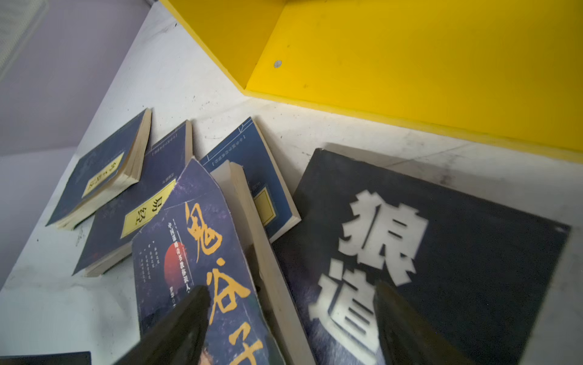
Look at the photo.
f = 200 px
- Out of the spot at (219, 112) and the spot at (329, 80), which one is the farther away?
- The spot at (219, 112) lies farther out.
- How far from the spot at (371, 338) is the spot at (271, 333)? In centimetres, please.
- 6.1cm or so.
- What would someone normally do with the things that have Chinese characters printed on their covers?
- They are books, normally used for reading.
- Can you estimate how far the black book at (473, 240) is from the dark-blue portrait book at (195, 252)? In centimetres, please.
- roughly 18.4cm
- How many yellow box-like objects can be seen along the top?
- Just one.
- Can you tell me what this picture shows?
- Several dark-covered books with Chinese titles lie on a pale surface beside a bright yellow box-like object, with dark gripper fingers at the bottom edge.
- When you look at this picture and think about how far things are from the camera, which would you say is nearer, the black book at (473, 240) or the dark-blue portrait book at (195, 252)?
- The black book is nearer.
